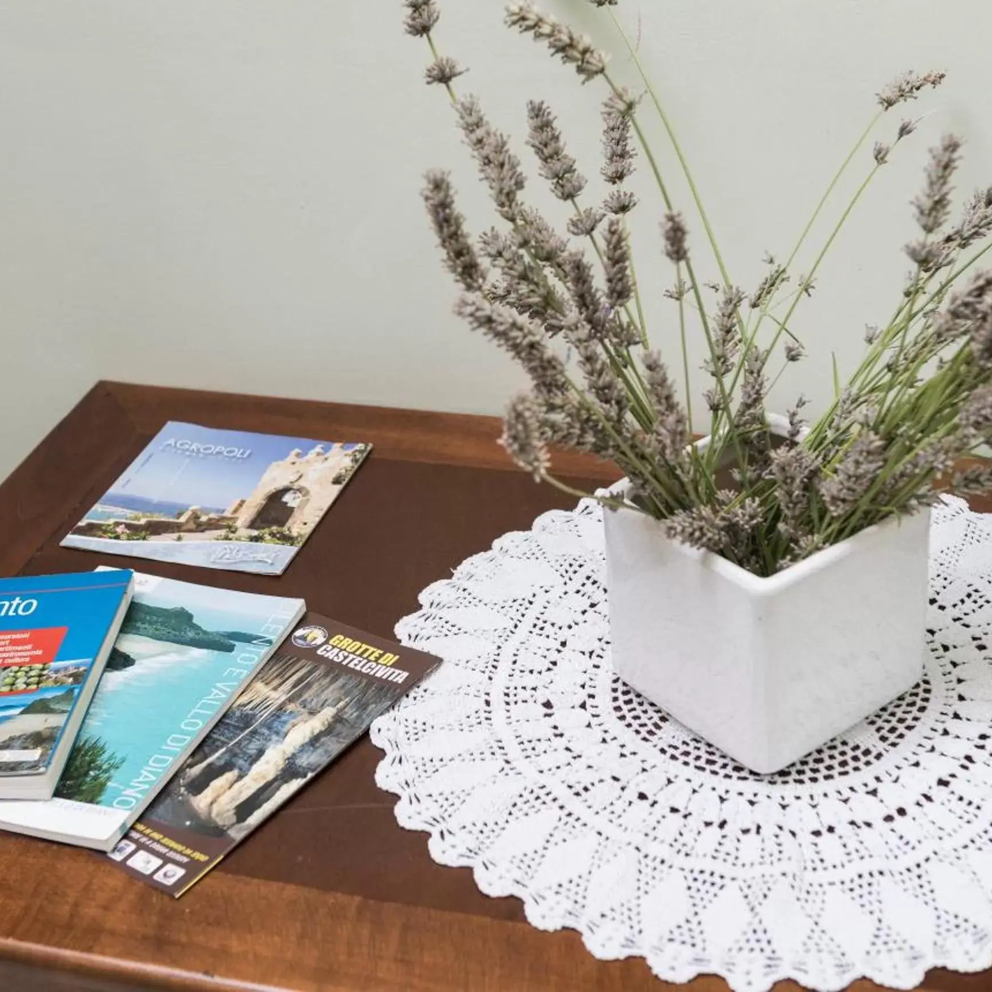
At its longest, the brochure with stone ruin photo at <267, 747> measures roughly 0.2m.
Straight-line distance, the square vase at <767, 633> to the brochure with stone ruin photo at <267, 747>: 0.3m.
The square vase at <767, 633> measures 0.1m across.
